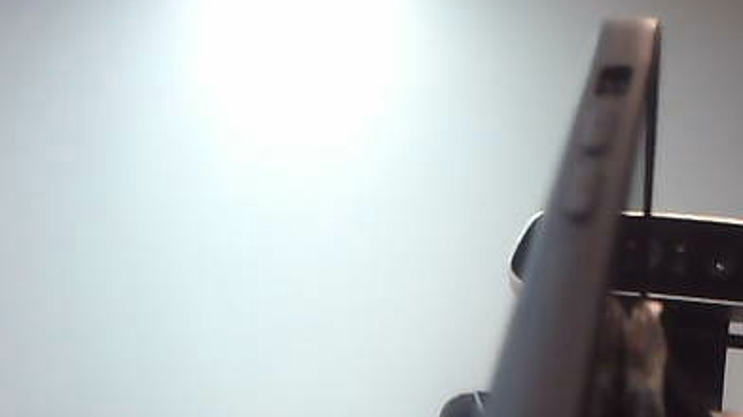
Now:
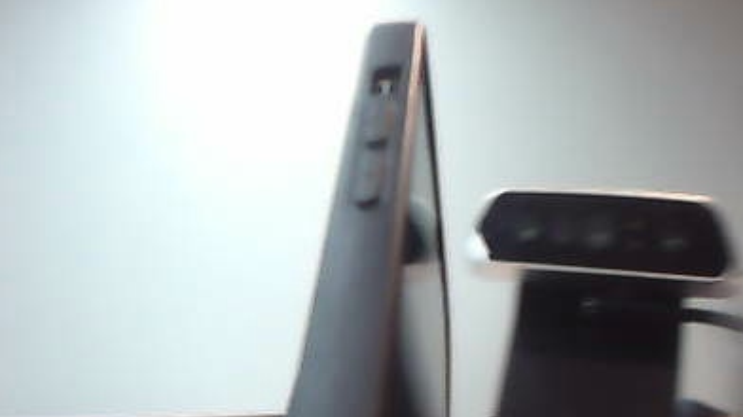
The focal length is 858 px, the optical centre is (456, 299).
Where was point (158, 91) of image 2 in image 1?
[184, 105]
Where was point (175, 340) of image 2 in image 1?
[197, 351]
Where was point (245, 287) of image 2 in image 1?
[267, 299]
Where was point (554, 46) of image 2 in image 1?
[578, 62]
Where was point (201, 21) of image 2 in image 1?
[228, 36]
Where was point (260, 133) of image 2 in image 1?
[285, 147]
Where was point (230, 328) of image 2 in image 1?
[252, 341]
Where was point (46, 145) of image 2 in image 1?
[74, 157]
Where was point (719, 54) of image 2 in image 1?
out of view
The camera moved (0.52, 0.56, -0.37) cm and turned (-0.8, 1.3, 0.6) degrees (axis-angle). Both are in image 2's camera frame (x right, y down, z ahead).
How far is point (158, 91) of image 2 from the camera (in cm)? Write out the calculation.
Same point in image 1: (184, 105)
Lens distortion: small
With the camera's turn undone = (184, 105) rotated by (0.8, -1.3, -0.6) degrees = (159, 94)
Parallax in y = 94 − 91 = 3 px, too small to triangulate
Depth by eye ≈ 227.0 cm
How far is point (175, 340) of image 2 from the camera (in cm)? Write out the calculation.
Same point in image 1: (197, 351)
Lens distortion: small
With the camera's turn undone = (197, 351) rotated by (0.8, -1.3, -0.6) degrees = (176, 342)
Parallax in y = 342 − 340 = 2 px, too small to triangulate
Depth by eye ≈ 220.4 cm
